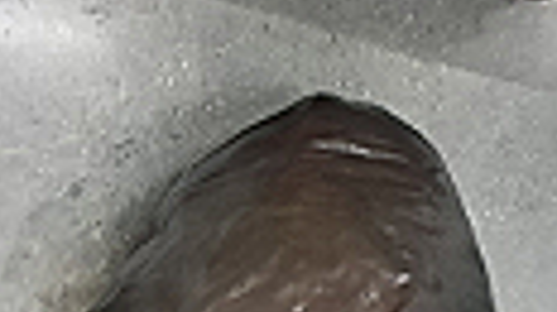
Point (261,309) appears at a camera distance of 20.0 cm.
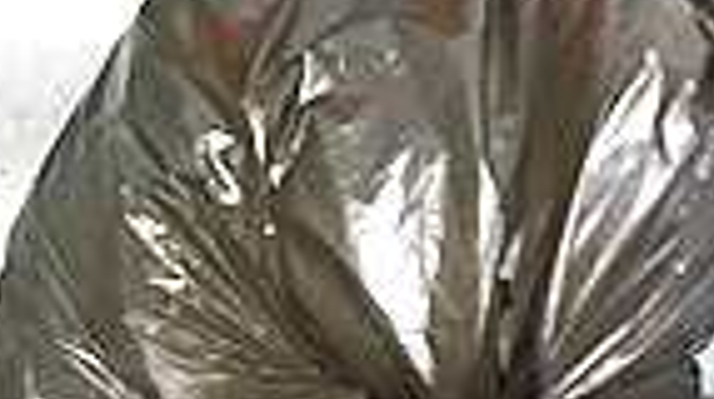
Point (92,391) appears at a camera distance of 13.8 cm.
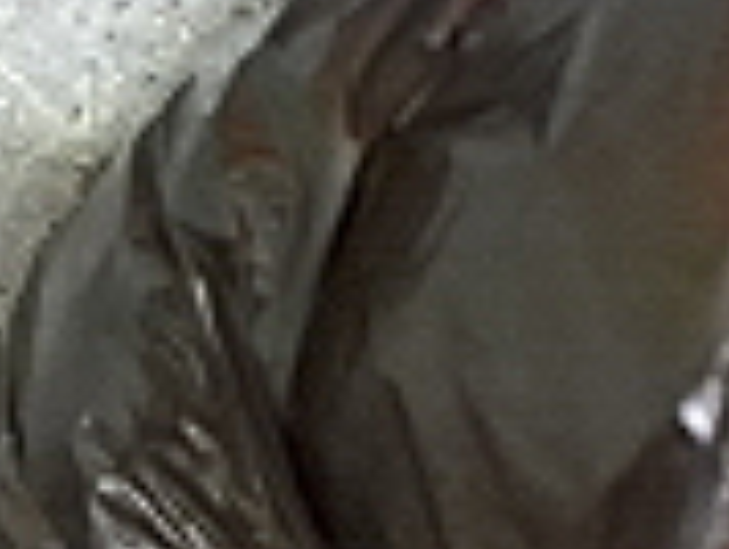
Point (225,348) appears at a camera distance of 13.4 cm.
